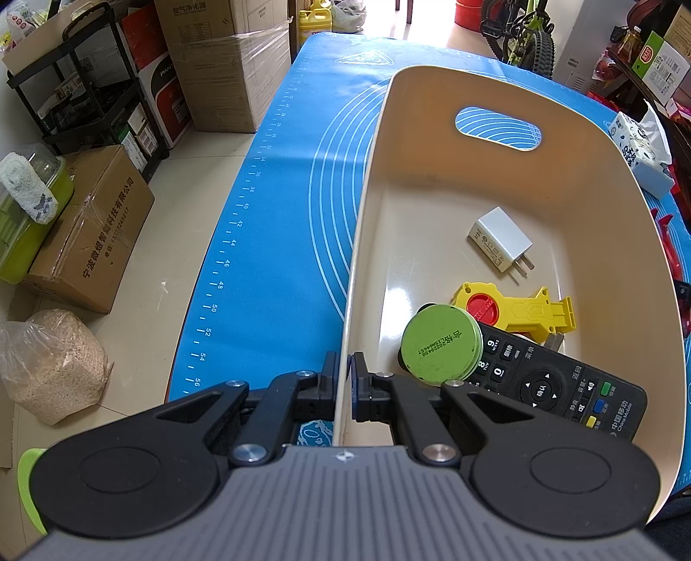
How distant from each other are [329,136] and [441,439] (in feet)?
1.05

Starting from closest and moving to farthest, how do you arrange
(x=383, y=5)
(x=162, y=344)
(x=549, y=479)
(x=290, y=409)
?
1. (x=549, y=479)
2. (x=290, y=409)
3. (x=162, y=344)
4. (x=383, y=5)

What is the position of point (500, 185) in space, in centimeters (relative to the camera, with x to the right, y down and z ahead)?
(14.7, -9.2, 27.3)

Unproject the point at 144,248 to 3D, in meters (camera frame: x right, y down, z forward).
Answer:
(-0.558, -0.094, 0.768)

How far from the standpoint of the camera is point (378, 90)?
360 millimetres

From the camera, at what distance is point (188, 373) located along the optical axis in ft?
0.70

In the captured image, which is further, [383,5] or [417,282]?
[383,5]

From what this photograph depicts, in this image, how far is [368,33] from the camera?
1360 mm

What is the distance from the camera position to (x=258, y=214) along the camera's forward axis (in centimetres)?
27.2

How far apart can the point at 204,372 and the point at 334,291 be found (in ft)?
0.38

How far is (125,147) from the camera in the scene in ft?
2.33

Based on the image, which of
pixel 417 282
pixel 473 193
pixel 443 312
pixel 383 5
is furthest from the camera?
pixel 383 5

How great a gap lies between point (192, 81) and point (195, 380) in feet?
3.16

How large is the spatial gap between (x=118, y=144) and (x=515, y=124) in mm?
891

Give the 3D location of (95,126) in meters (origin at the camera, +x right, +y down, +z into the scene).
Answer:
(-0.668, -0.415, 0.590)

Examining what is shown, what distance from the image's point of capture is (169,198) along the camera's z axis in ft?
2.76

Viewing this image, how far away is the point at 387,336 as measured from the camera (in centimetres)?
22.7

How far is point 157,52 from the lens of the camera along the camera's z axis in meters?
0.65

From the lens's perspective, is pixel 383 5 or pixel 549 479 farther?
pixel 383 5

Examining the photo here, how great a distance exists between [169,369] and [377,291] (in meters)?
0.62

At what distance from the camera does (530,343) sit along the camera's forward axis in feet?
0.55

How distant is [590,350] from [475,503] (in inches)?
9.40
